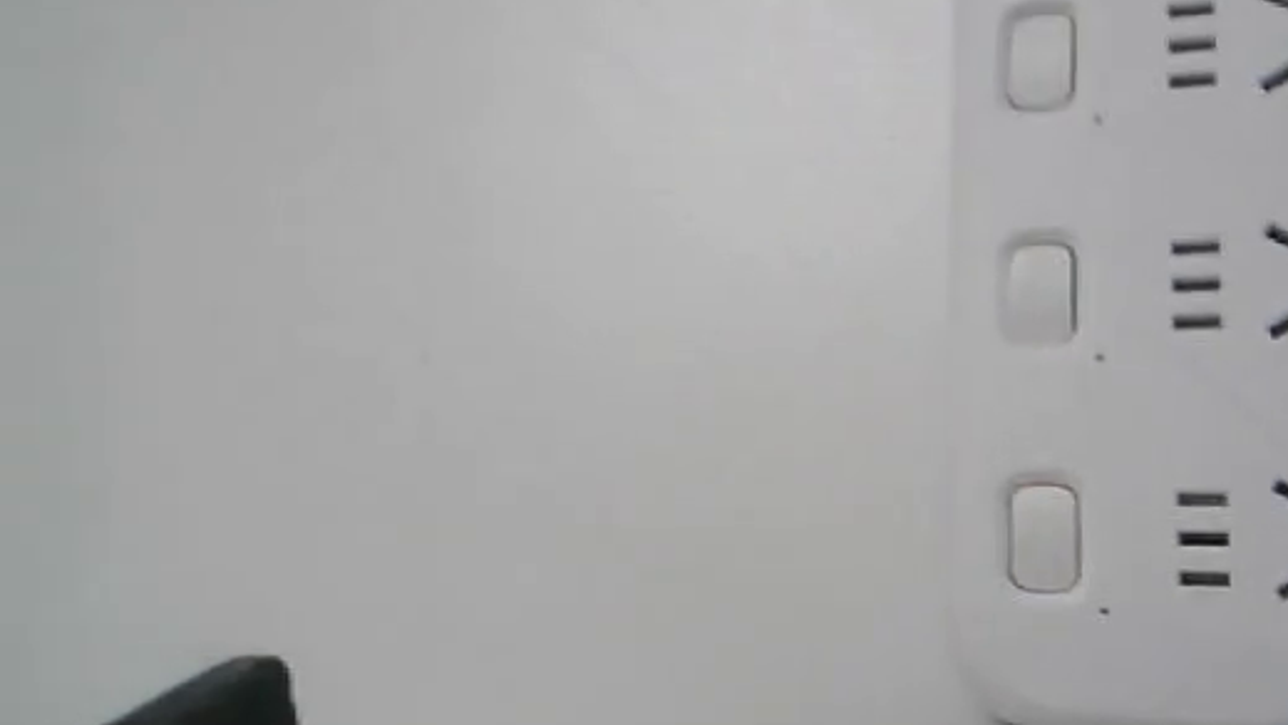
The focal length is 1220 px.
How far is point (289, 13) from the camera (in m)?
0.32
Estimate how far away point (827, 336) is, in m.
0.26
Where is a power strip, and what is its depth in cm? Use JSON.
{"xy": [1182, 455], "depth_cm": 20.0}
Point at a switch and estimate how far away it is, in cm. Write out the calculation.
Position in the image: (1046, 512)
Edges: (1044, 487), (1044, 592)
Apparent size = 592 - 487 = 105 px
Physical size ≈ 1.8 cm
Distance from the camera = focal length × physical size / apparent size = 1220 × 1.8 / 105 = 20.9 cm
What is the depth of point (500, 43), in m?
0.30
